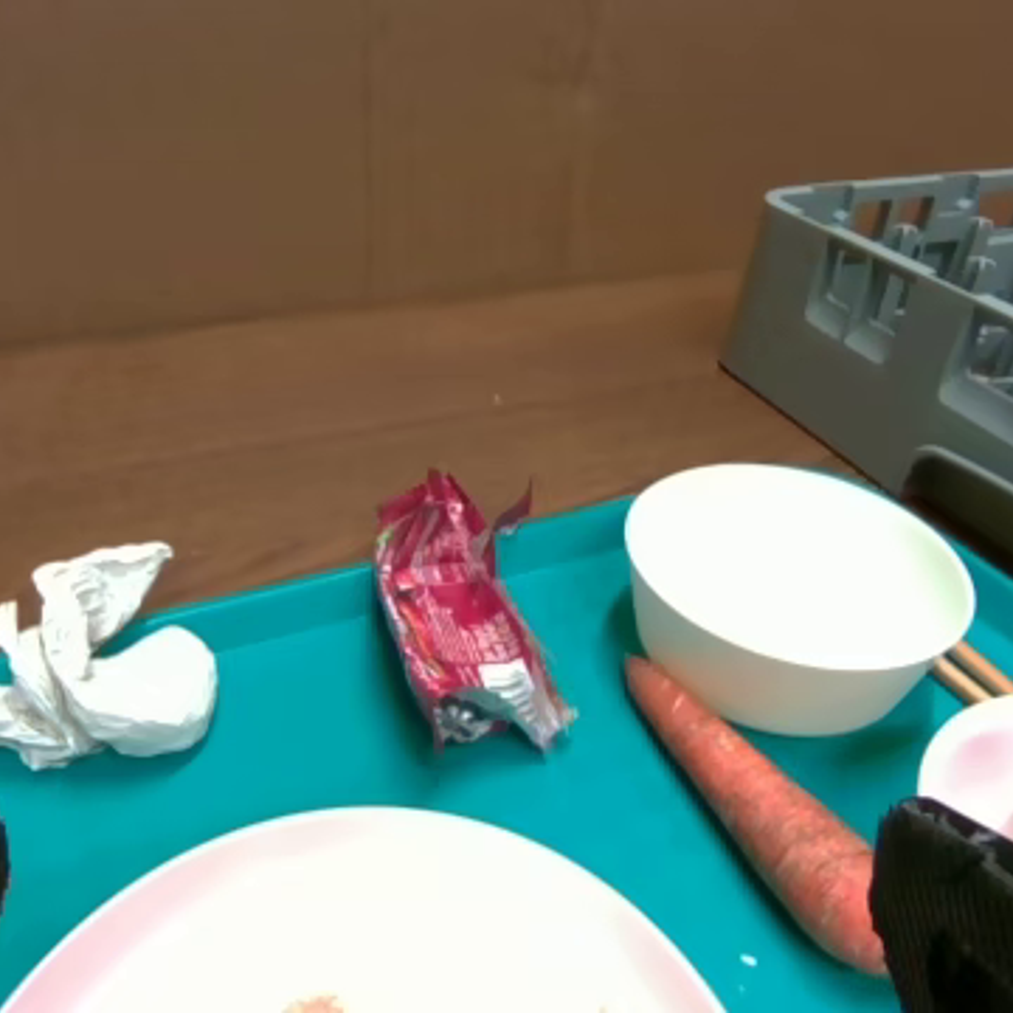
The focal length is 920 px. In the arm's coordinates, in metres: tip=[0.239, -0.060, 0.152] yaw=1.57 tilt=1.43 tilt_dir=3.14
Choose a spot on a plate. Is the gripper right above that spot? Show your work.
Plate: pixel (381, 915)
Where the gripper would land: below the image
Gap right in the image ≈ -0.011 m
Gap up in the image ≈ 0.084 m
Image right, in the arm's axes = (cos(yaw), sin(yaw)) = (cos(1.57), sin(1.57)) = (0.001, 1.000)
Image up, in the arm's axes = (-sin(yaw), cos(yaw)) = (-1.000, 0.001)
Move = gap right · image right + gap up · image up = -0.011 · (0.001, 1.000) + 0.084 · (-1.000, 0.001) = (-0.084, -0.011) m
New position = tip + move = (0.239, -0.060) + (-0.084, -0.011) = (0.155, -0.071) m
Distance to move = √((-0.084)² + (-0.011)²) = 0.085 m
Lined up (within 0.02 m)? 0.085 ≥ 0.02, so no
